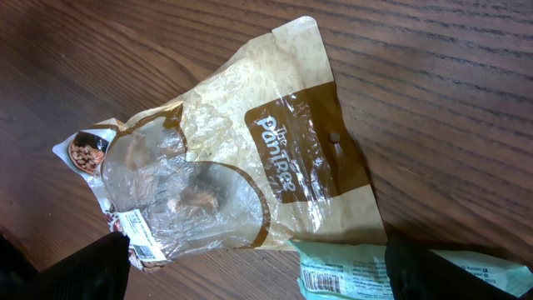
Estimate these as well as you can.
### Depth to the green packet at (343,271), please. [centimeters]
16.3

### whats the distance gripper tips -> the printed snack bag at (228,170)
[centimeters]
10.4

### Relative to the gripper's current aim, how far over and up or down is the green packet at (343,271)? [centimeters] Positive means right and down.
+4.8, +6.4

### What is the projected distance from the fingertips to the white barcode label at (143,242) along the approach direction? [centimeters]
9.4

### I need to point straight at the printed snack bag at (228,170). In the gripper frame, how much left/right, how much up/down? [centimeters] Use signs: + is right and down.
-2.6, +2.3

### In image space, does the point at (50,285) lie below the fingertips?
yes

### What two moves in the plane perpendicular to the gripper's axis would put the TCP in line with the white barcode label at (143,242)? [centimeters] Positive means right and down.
-9.8, +8.9

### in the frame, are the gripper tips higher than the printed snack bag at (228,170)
no

